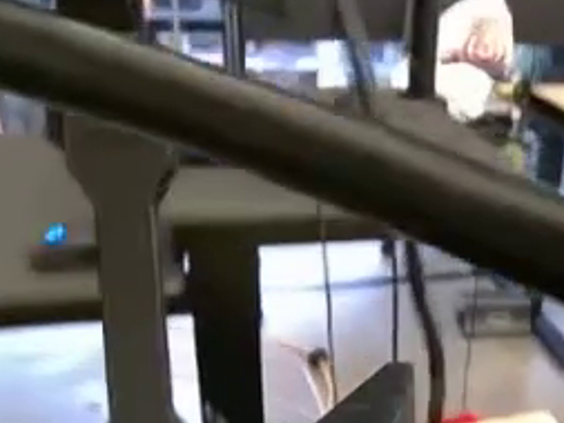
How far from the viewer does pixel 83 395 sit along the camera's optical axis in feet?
7.06

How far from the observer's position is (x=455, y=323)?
8.192ft

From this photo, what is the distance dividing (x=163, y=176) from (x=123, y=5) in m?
0.11

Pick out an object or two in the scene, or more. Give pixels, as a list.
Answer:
- thin strand (328, 312)

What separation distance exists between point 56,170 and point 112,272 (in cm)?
67.5

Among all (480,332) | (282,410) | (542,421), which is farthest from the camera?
(480,332)

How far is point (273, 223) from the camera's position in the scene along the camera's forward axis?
2.591 ft

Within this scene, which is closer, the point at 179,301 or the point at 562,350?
the point at 179,301

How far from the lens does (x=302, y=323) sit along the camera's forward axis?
100.34 inches

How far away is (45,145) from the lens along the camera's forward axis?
124.8 centimetres

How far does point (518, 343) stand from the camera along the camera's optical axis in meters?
2.35

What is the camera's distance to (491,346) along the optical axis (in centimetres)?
234.2

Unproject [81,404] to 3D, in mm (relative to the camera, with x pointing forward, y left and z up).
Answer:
(2110, 540, -538)

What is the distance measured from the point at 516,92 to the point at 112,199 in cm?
215.2

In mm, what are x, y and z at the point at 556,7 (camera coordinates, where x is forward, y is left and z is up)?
(3194, -1255, 944)

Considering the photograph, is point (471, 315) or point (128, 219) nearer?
point (128, 219)

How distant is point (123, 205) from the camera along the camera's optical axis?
19.63 inches

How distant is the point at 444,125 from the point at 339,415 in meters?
1.06
